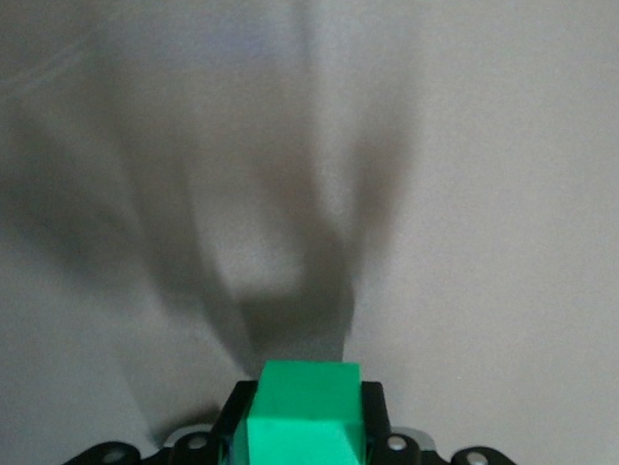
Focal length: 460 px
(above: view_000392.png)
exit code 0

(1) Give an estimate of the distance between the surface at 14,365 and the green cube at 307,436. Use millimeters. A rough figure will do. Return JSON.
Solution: {"result_mm": 120}
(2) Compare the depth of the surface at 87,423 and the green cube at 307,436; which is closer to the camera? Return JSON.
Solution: {"result": "green cube at 307,436"}
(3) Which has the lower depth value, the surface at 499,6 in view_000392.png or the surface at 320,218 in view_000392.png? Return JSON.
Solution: {"result": "surface at 499,6 in view_000392.png"}
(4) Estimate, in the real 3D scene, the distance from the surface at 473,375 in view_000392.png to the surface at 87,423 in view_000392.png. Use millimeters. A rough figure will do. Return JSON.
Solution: {"result_mm": 163}
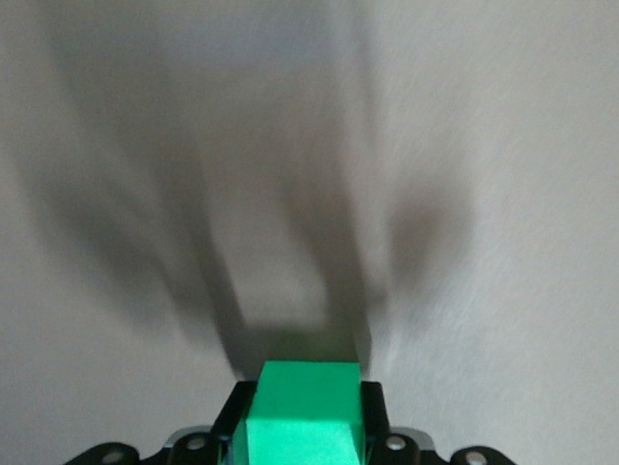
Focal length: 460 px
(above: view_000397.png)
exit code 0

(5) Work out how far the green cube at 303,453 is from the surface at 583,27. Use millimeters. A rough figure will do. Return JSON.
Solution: {"result_mm": 139}
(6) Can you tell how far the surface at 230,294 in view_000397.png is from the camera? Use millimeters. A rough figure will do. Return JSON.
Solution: {"result_mm": 158}
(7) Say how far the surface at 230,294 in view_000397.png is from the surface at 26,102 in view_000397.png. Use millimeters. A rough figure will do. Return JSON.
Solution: {"result_mm": 85}
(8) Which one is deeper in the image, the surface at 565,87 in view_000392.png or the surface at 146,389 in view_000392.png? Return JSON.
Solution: {"result": "surface at 146,389 in view_000392.png"}
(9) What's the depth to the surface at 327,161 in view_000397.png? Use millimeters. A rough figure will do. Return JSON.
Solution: {"result_mm": 139}
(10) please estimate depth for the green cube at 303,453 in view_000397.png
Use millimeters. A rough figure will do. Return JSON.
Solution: {"result_mm": 126}
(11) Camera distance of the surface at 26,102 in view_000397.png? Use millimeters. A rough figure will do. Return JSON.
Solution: {"result_mm": 143}
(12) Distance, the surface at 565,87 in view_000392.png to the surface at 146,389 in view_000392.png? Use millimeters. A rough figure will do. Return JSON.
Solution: {"result_mm": 187}
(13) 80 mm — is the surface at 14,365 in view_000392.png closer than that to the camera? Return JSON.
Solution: {"result": false}
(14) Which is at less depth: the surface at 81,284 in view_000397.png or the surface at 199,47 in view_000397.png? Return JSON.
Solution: {"result": "surface at 199,47 in view_000397.png"}
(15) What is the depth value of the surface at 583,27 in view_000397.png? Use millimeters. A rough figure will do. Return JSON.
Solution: {"result_mm": 119}
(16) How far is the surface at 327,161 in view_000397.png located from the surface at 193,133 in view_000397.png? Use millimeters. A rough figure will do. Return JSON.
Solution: {"result_mm": 41}
